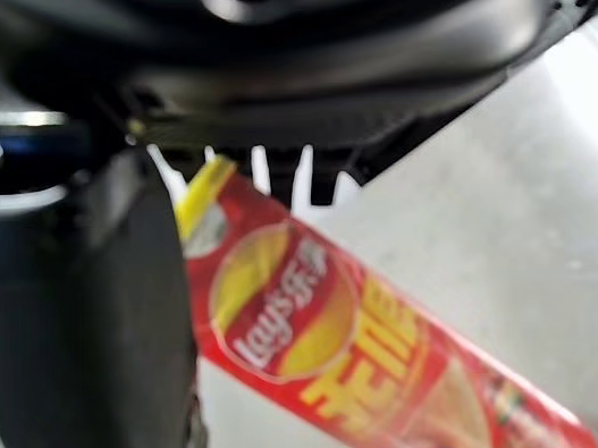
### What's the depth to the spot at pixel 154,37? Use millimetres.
48 millimeters.

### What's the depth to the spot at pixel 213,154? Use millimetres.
111 millimeters.

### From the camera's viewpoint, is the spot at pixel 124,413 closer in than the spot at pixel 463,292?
Yes.

